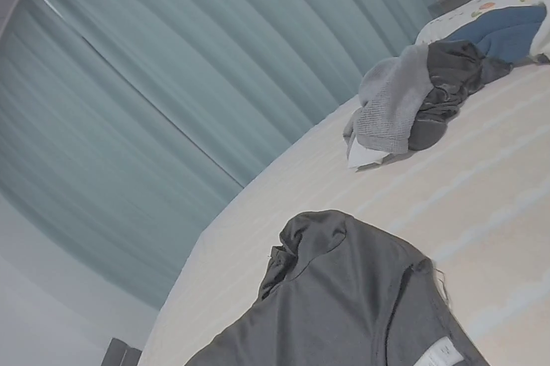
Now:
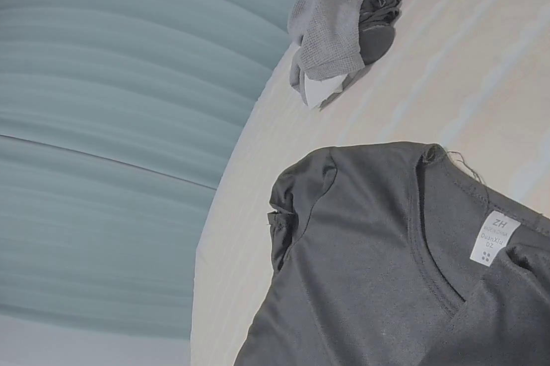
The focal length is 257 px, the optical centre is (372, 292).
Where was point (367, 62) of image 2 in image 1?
[411, 149]
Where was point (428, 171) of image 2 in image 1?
[413, 278]
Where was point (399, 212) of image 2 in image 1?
[377, 302]
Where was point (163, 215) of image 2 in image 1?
[186, 187]
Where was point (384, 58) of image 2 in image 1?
[427, 151]
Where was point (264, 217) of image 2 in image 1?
[270, 245]
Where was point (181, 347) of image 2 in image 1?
[148, 315]
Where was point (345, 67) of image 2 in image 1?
[390, 147]
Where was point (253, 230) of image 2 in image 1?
[257, 248]
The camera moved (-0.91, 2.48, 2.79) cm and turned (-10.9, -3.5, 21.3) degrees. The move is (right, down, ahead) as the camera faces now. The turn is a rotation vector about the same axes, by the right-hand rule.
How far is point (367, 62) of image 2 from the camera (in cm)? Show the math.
Same point in image 1: (411, 149)
Lens distortion: too large to triangulate
Depth ~ 26.8 cm
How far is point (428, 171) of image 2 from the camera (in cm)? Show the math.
Same point in image 1: (413, 278)
Lens distortion: too large to triangulate
Depth ~ 17.3 cm
